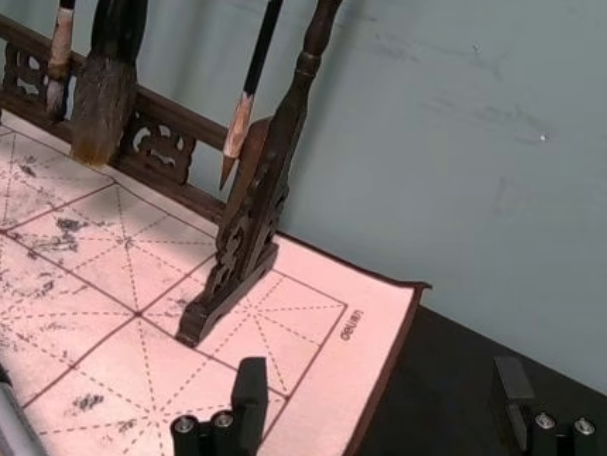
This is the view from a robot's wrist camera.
Input: What's the distance to the marker at (x=3, y=439) from the camera position? Roughly is fine.
Output: 239mm
Input: How far from the camera would you say the point at (x=604, y=117) is? Roughly is fine.
Output: 346mm
Input: Kindly provide the distance between the point at (x=319, y=259) and the point at (x=604, y=58). Roughly is fine.
Output: 247mm
Input: From this vantage point, how far off is the point at (x=266, y=253)? Roughly is fine.
Output: 382mm
Input: Could you estimate how far the point at (x=319, y=259) is from the camera? Roughly is fine.
Output: 441mm
Input: Compare the point at (x=86, y=261) with the point at (x=143, y=410): which one is closer to the camera?
Output: The point at (x=143, y=410)
Input: What's the depth to the point at (x=93, y=136)? Roughly is fine.
Output: 329mm
